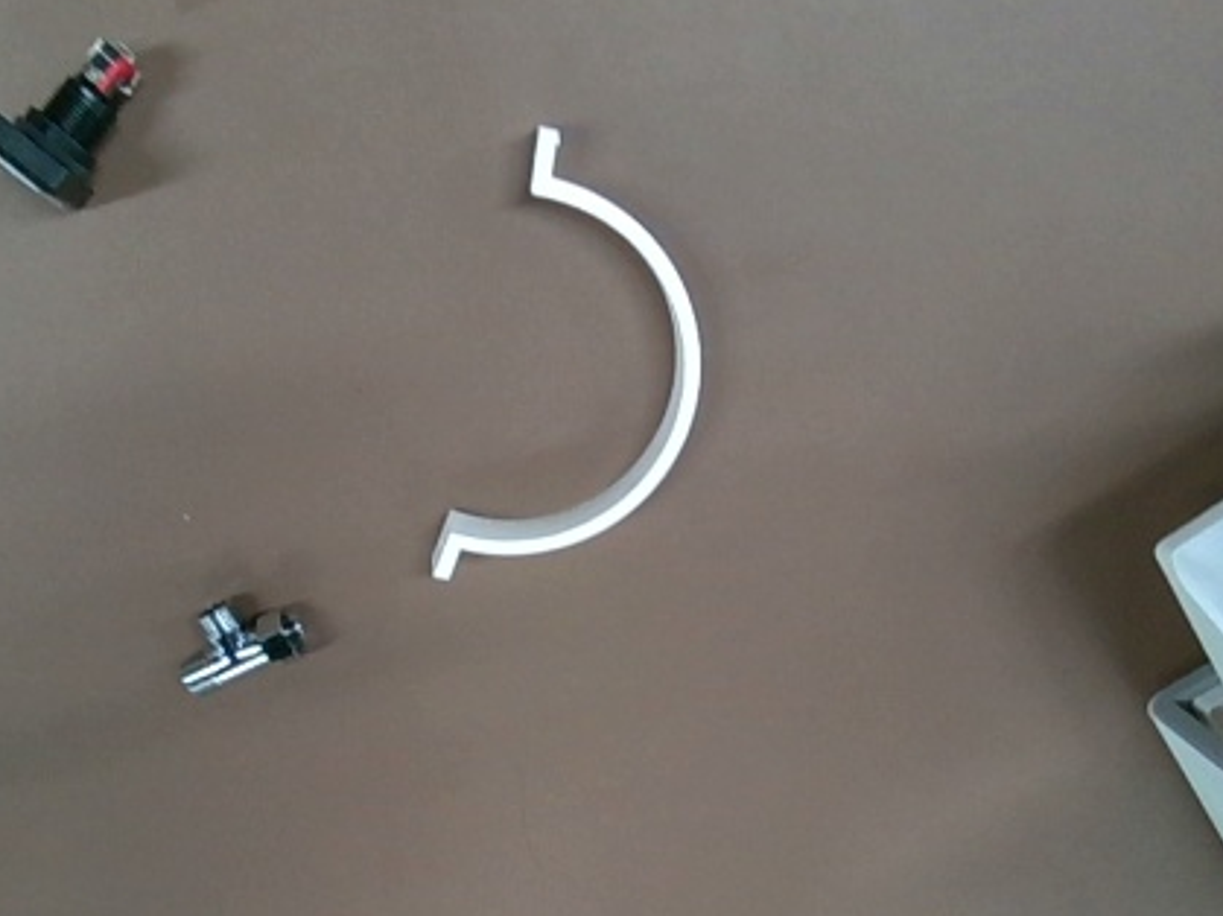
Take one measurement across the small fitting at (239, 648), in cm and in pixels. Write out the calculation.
Actual size ≈ 3.4 cm
Edges: (222, 606), (250, 673)
Size in pixels = √((250 − 222)² + (673 − 606)²) = 73 px
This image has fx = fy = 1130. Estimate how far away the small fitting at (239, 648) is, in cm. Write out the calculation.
Depth = focal length × actual size / size in pixels = 1130 × 3.4 / 73 = 52.6 cm
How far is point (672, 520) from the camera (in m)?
0.52
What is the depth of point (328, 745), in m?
0.57
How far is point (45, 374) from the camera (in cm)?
49.1
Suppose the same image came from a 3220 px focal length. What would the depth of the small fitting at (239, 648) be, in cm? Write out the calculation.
Depth = focal length × actual size / size in pixels = 3220 × 3.4 / 73 = 150.0 cm
